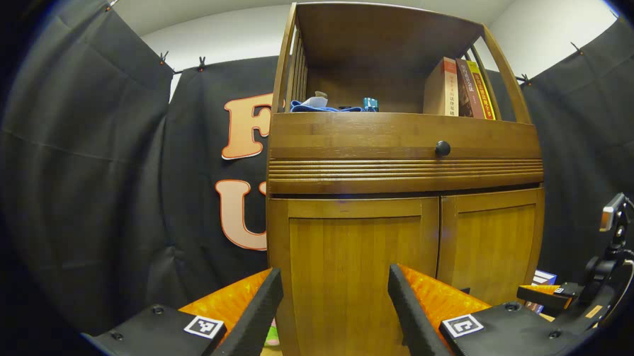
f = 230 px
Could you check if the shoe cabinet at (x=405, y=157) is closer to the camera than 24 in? yes
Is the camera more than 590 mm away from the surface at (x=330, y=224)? no
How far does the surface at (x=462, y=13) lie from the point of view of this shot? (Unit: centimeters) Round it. 128
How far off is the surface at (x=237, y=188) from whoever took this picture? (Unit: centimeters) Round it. 82
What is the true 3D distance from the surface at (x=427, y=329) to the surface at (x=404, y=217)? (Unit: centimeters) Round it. 28
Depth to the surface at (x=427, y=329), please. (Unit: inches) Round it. 3
